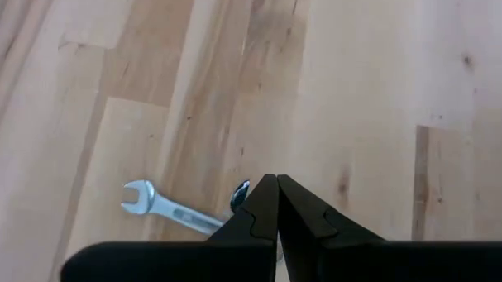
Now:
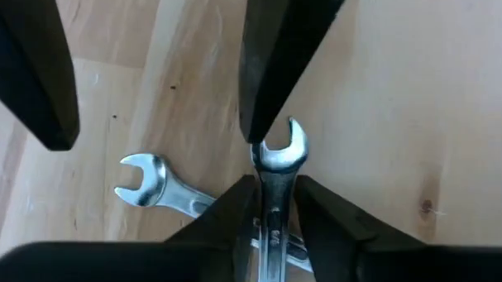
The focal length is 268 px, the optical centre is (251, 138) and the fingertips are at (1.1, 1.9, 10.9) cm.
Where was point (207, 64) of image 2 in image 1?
[211, 103]
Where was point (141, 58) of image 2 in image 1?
[167, 100]
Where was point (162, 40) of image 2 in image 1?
[182, 91]
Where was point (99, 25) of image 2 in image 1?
[142, 81]
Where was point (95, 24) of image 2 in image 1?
[139, 81]
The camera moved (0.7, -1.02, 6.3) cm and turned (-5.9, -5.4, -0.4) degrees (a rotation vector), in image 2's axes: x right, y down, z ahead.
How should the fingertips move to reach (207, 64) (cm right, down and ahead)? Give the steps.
Same point in image 1: (211, 103)
Lens distortion: small
Corrected for the turn = (211, 103) rotated by (5.9, 5.4, 0.4) degrees = (236, 75)
Parallax in x = 236 - 207 = 29 px
Pixels from centre = 236 - 251 = -15 px
Depth = (focal length * move right - pixels from centre * move ahead) / parallax = (268 * 0.7 - (-15) * 6.3) / 29 = (187.6 - (-94.5)) / 29 = 282.1 / 29 = 9.7 cm
Right of the camera = (x - centre x) * depth / focal length = (207 - 251) * 9.7 / 268 = -1.6 cm
Down from the camera = (y - centre y) * depth / focal length = (64 - 138) * 9.7 / 268 = -2.7 cm
From the fingertips = (right, down, depth) - fingertips = (-1.6, -2.7, 9.7) - (1.1, 1.9, 10.9) = (-2.7, -4.6, -1.2) cm
Between the fingers? no
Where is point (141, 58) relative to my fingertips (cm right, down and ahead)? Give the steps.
Same point in image 1: (167, 100)
Lens distortion: small
Corrected for the turn = (167, 100) rotated by (5.9, 5.4, 0.4) degrees = (193, 72)
Parallax in x = 193 - 141 = 52 px
Pixels from centre = 193 - 251 = -58 px
Depth = (focal length * move right - pixels from centre * move ahead) / parallax = (268 * 0.7 - (-58) * 6.3) / 52 = (187.6 - (-365.4)) / 52 = 553 / 52 = 10.6 cm
Right of the camera = (x - centre x) * depth / focal length = (141 - 251) * 10.6 / 268 = -4.4 cm
Down from the camera = (y - centre y) * depth / focal length = (58 - 138) * 10.6 / 268 = -3.2 cm
From the fingertips = (right, down, depth) - fingertips = (-4.4, -3.2, 10.6) - (1.1, 1.9, 10.9) = (-5.5, -5.1, -0.3) cm
Between the fingers? no
